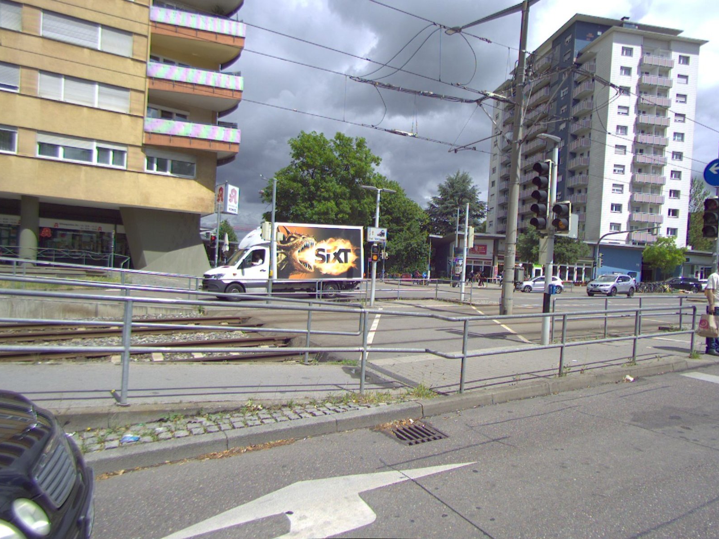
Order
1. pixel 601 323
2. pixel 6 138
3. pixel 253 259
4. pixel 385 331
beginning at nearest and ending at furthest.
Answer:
pixel 385 331, pixel 601 323, pixel 253 259, pixel 6 138

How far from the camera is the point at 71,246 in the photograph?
25.6 m

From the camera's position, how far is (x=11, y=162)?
825 inches

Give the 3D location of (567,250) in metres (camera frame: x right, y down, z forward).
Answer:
(23.16, -2.03, 48.97)

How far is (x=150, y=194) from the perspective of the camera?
23.6 m

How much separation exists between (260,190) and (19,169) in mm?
13858

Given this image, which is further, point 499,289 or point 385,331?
point 499,289

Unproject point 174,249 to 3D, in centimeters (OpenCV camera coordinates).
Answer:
(-1049, -109, 2520)

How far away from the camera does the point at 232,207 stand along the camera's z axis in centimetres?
2472

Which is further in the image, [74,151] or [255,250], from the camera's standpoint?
[74,151]

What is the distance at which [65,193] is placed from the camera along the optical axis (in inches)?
865

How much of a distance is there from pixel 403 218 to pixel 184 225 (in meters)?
42.9

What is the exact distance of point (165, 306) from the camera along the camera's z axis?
500 inches

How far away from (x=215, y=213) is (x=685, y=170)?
240ft

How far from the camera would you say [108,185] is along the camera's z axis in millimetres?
22743

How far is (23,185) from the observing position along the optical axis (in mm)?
21194

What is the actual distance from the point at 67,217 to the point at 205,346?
22.0m

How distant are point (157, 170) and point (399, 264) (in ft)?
135

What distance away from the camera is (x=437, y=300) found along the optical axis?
17750 millimetres

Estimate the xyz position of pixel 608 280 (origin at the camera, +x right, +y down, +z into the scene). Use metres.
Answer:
(18.33, 0.74, 32.32)

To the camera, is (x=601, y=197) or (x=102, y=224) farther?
(x=601, y=197)

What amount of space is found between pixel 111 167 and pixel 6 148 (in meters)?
4.29

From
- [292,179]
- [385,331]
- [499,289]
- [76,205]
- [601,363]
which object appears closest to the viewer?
[601,363]
